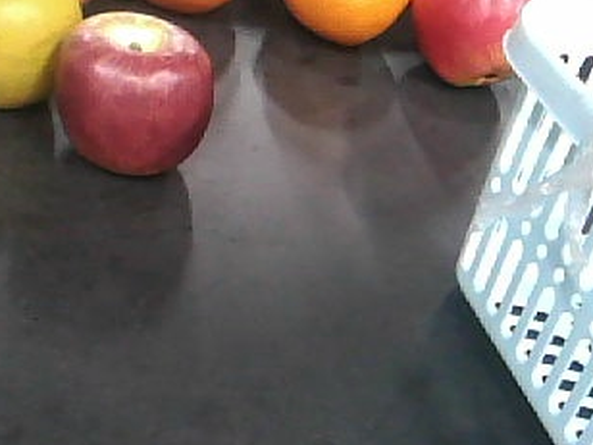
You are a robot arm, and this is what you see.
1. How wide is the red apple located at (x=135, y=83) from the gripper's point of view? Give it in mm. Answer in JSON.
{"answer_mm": 77}
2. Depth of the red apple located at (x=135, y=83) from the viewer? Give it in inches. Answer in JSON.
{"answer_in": 18.3}
